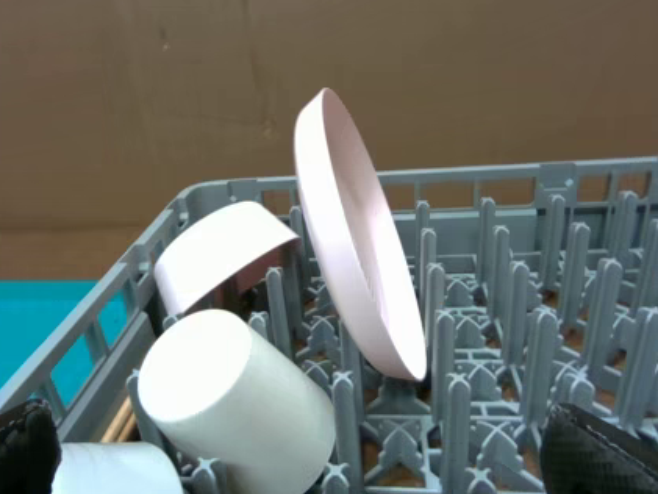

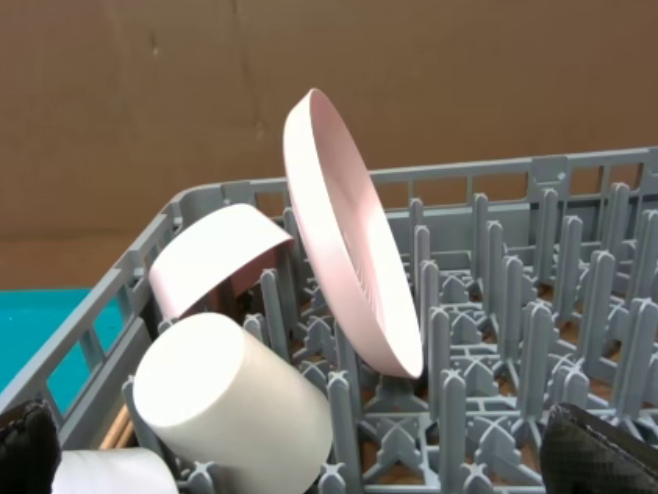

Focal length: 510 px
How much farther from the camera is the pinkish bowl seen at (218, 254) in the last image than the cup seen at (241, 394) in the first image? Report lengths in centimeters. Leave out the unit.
13.5
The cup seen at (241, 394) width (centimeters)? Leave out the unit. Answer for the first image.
5.9
